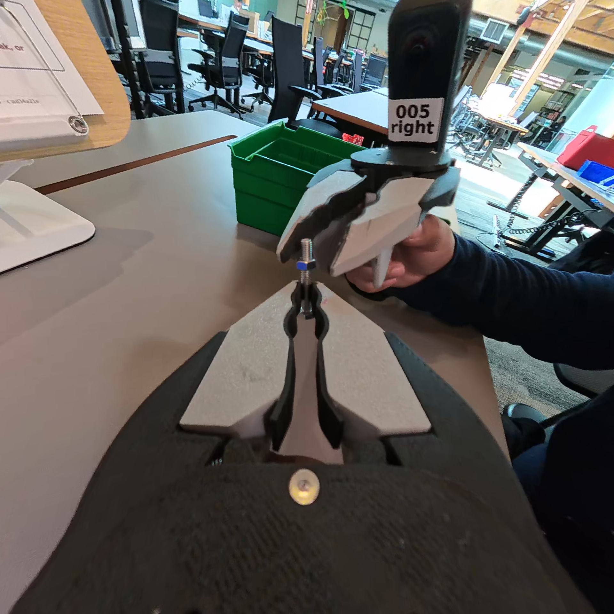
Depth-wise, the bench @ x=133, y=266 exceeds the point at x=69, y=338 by 0.069 meters.
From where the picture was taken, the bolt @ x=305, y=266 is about 0.130 meters away.
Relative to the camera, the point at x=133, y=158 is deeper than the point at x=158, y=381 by 0.246 meters.
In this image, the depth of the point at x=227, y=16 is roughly 4.794 meters.
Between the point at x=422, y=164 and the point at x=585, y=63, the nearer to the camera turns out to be the point at x=422, y=164.
